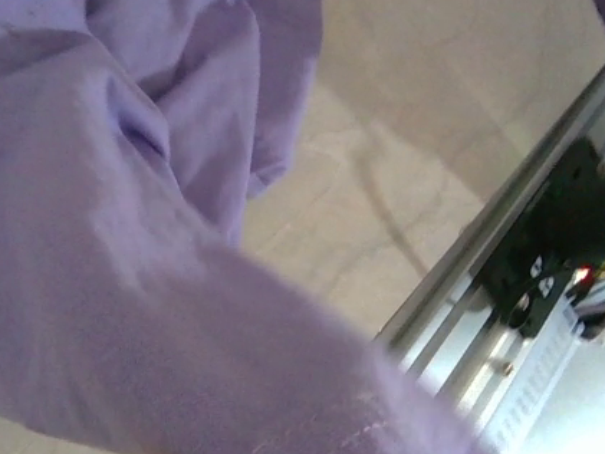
1. Tell me the distance from the viewpoint to the spot at pixel (204,35).
a: 19.8 inches
b: 10.9 inches
c: 6.0 inches
b: 10.9 inches
2. Tell me the distance from the viewpoint to the spot at pixel (358,173).
a: 14.4 inches
b: 21.1 inches
a: 14.4 inches
3. Tell me the distance from the viewpoint to the spot at pixel (193,142).
a: 9.9 inches
b: 4.6 inches
a: 9.9 inches
4. Tell me the distance from the viewpoint to the spot at pixel (391,62).
a: 2.2 inches
b: 8.2 inches
c: 4.3 inches
d: 15.7 inches
d: 15.7 inches
5. Tell me the distance from the viewpoint to the spot at pixel (525,220).
a: 17.8 inches
b: 25.3 inches
a: 17.8 inches
6. Tell me the distance from the viewpoint to the spot at pixel (157,420).
a: 5.0 inches
b: 2.5 inches
c: 9.9 inches
b: 2.5 inches
